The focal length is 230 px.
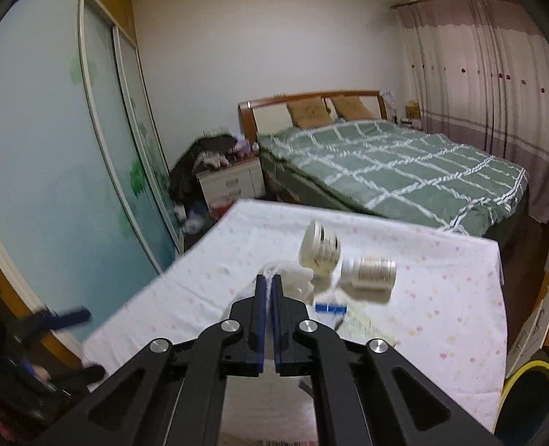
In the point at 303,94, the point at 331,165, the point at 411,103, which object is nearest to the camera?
the point at 331,165

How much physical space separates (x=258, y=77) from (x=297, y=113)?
0.577 m

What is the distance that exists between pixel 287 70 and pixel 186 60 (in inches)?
42.04

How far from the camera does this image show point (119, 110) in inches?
40.05

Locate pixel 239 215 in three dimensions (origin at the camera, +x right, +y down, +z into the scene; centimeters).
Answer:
(-8.9, -1.9, 56.4)

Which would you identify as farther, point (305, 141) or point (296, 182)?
point (305, 141)

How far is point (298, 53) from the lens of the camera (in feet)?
6.492

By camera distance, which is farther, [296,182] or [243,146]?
[243,146]

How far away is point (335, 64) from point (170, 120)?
2000 millimetres

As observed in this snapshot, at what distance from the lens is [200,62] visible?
5.719ft

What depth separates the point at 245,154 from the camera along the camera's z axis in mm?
2069

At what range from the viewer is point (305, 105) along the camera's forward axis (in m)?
2.124

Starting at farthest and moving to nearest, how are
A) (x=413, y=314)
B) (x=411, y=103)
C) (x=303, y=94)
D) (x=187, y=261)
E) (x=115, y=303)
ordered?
(x=411, y=103), (x=303, y=94), (x=115, y=303), (x=187, y=261), (x=413, y=314)

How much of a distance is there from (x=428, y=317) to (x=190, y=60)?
251.4 centimetres

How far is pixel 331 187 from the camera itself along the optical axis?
3.591 feet

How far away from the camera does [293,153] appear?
1678 millimetres

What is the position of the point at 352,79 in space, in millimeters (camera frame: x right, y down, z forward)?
(990, -1797, 2276)

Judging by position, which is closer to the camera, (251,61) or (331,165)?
(331,165)

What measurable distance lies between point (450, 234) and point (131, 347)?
1.982 ft

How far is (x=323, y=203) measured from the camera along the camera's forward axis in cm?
116.3

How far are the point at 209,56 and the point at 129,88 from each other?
98.7 cm

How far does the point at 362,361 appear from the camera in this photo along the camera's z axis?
65 millimetres

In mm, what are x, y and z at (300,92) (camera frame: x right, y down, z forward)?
(301, -1454, 2196)
